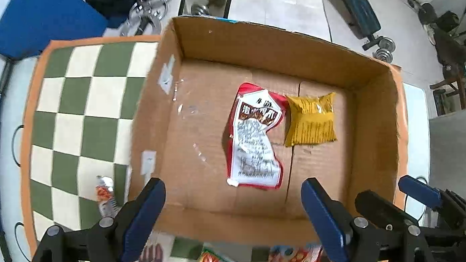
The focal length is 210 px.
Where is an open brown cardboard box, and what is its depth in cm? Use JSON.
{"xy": [264, 40], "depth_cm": 25.1}
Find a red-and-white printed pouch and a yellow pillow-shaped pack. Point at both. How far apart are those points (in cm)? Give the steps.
Red-and-white printed pouch: at (254, 137), depth ≈ 29.5 cm
Yellow pillow-shaped pack: at (311, 121), depth ≈ 29.1 cm
Gap in the image plane ≈ 8.9 cm
Depth gap = 29.5 − 29.1 = 0.4 cm
Distance = √(gap in the image plane² + depth gap²) = √(8.9² + 0.4²) = 8.9 cm
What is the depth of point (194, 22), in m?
0.228
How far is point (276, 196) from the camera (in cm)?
29.7
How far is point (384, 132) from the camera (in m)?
0.244
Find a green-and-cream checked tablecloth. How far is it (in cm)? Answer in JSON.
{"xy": [73, 111], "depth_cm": 29.8}
